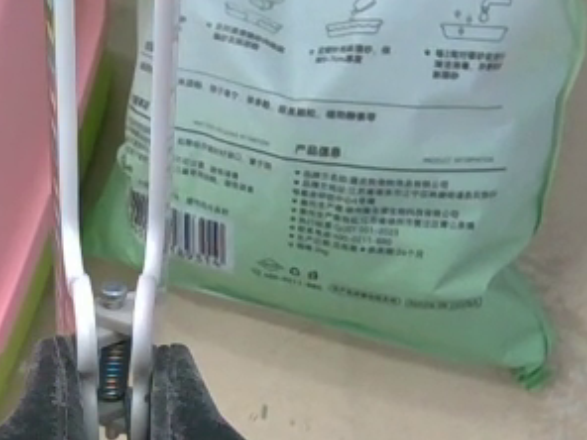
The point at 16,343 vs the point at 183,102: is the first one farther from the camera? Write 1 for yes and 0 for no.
1
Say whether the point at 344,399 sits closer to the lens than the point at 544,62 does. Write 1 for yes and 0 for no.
0
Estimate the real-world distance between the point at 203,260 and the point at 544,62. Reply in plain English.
Straight line: 159 millimetres.
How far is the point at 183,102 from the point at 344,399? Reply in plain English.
The distance is about 167 millimetres.
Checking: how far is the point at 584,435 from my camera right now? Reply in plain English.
Looks like 414 millimetres.
